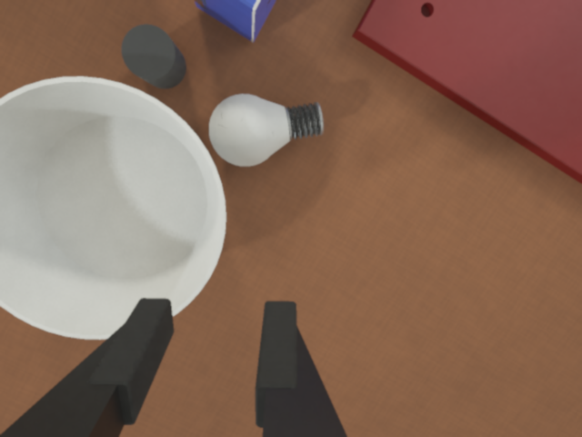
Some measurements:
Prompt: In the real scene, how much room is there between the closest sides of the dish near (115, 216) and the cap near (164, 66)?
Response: 0.007 metres

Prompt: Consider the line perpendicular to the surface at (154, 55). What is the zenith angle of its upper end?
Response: 0 deg

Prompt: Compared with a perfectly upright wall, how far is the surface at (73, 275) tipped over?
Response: 15 deg

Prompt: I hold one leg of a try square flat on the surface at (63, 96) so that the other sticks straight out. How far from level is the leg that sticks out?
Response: 12 deg

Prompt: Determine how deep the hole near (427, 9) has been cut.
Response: 0.004 metres

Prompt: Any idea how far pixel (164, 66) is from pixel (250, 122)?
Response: 0.036 metres

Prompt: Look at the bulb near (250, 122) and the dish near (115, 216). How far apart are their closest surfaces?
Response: 0.005 metres

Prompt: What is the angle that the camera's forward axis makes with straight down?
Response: 12 deg

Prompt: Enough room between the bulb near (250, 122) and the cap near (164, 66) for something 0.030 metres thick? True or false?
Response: false

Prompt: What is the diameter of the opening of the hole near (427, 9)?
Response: 0.006 metres

